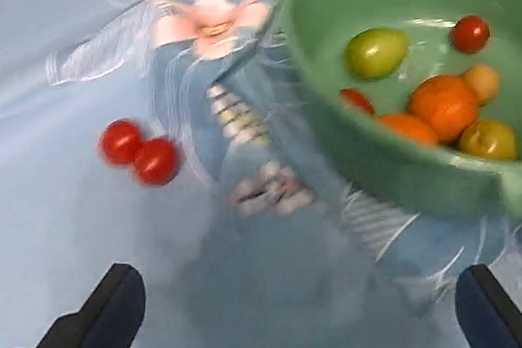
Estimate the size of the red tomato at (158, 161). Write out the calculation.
True size ≈ 2.7 cm
Edges: (134, 167), (180, 156)
Apparent size = √((180 − 134)² + (167 − 156)²) = 47 px
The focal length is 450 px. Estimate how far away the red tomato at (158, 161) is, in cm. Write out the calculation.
Depth = focal length × true size / apparent size = 450 × 2.7 / 47 = 25.9 cm
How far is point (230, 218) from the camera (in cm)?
23.1
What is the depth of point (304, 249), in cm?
20.0
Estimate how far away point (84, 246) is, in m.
0.226
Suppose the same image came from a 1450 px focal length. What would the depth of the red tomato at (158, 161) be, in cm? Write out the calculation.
Depth = focal length × true size / apparent size = 1450 × 2.7 / 47 = 83.3 cm
